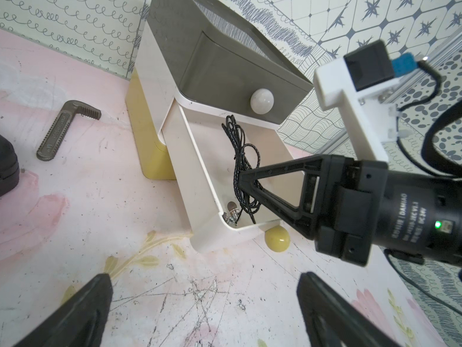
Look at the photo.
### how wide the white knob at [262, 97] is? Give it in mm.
approximately 28 millimeters

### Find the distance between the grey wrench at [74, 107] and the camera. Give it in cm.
approximately 31.3 centimeters

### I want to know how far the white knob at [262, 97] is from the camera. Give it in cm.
approximately 24.2 centimeters

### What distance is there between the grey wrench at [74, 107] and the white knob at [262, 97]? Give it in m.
approximately 0.286 meters

